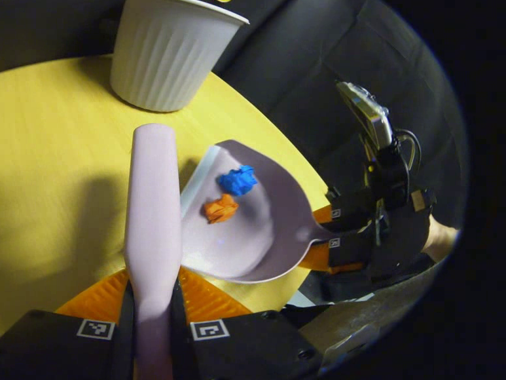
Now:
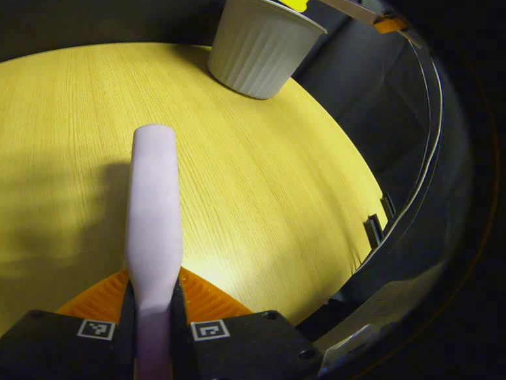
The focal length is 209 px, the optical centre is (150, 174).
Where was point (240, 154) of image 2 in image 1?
hidden
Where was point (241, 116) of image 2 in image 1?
hidden
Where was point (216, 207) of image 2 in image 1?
hidden
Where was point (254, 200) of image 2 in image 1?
hidden
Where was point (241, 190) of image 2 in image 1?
hidden
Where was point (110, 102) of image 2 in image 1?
[9, 153]
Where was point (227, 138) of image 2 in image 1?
hidden
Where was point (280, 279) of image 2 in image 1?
hidden
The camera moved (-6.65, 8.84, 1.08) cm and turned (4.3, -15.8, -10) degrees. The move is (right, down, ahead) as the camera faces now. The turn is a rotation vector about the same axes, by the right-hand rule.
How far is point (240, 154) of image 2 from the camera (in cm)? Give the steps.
Same point in image 1: hidden, so can't triangulate
Depth by eye ≈ 30.8 cm
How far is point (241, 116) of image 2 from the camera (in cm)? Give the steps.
Same point in image 1: hidden, so can't triangulate
Depth by eye ≈ 36.0 cm
